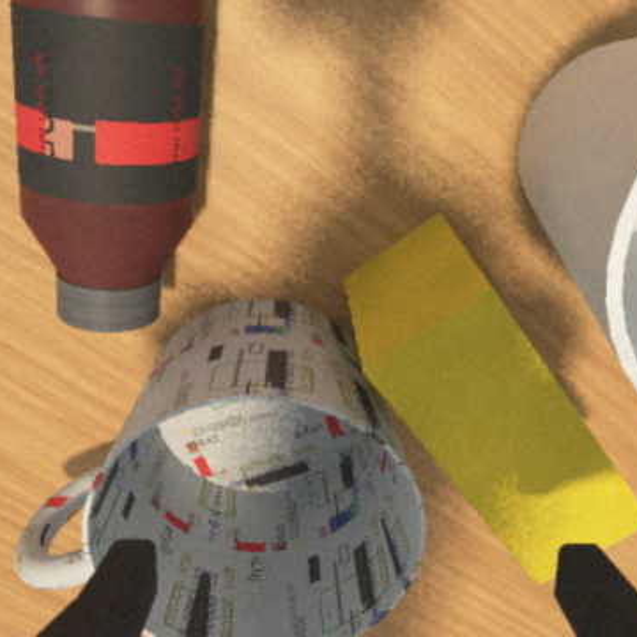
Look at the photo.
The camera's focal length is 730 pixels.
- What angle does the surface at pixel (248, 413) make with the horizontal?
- 0 degrees
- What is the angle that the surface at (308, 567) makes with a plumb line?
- 5 degrees
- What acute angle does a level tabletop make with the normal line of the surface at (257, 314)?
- 5 degrees
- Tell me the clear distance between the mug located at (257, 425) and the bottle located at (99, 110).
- 1.2 centimeters
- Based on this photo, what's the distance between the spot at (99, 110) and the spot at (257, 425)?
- 13.0 centimeters
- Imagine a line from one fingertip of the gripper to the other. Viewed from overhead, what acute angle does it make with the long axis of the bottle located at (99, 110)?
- 84 degrees
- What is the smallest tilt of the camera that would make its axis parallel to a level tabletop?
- 65 degrees
